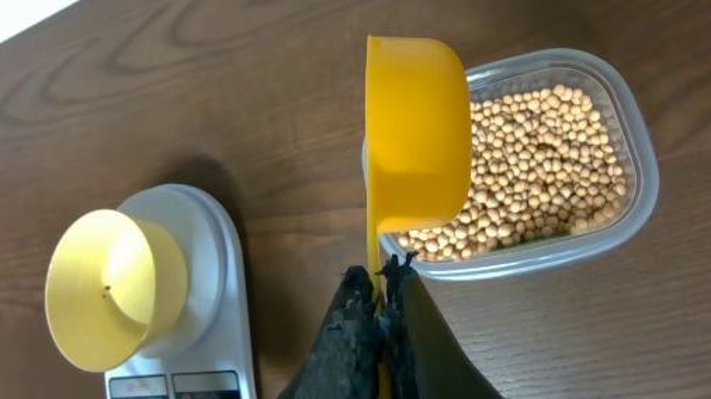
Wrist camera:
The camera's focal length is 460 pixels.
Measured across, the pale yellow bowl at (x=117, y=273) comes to 12.0cm.
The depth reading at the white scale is 37.4cm.
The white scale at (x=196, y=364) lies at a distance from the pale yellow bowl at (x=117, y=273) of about 10.4cm.
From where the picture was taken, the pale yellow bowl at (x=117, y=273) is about 39.1cm away.
